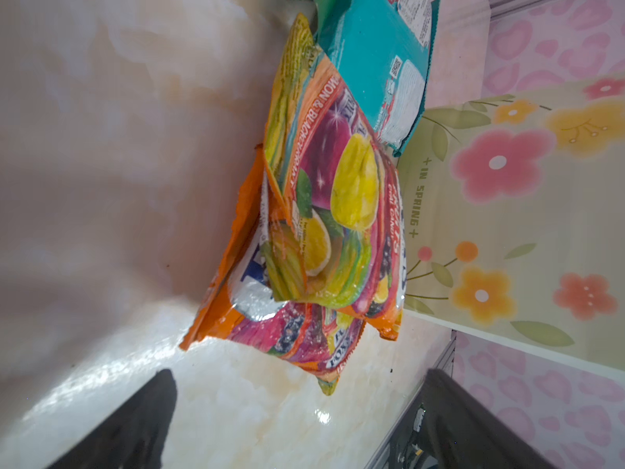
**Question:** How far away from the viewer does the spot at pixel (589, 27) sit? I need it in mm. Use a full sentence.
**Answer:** The distance between the camera and the spot at pixel (589, 27) comes out to 543 mm.

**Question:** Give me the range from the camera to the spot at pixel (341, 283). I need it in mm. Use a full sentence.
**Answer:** Relative to the camera, the spot at pixel (341, 283) sits at a depth of 122 mm.

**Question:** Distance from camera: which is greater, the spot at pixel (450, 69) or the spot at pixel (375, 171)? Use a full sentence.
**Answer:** Comparing how far the spot at pixel (450, 69) and the spot at pixel (375, 171) are from the camera, the farther is the spot at pixel (450, 69).

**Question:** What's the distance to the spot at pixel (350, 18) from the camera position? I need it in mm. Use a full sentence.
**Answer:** The camera is separated from the spot at pixel (350, 18) by 156 mm.

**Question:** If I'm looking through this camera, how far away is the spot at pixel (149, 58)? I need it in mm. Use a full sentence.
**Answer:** The range from the camera to the spot at pixel (149, 58) is 103 mm.

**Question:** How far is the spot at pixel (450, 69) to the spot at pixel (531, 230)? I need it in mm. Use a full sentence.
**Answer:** From the spot at pixel (450, 69) to the spot at pixel (531, 230) it is 315 mm.

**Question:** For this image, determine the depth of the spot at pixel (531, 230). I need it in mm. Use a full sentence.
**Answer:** The z-distance from the camera to the spot at pixel (531, 230) is 205 mm.

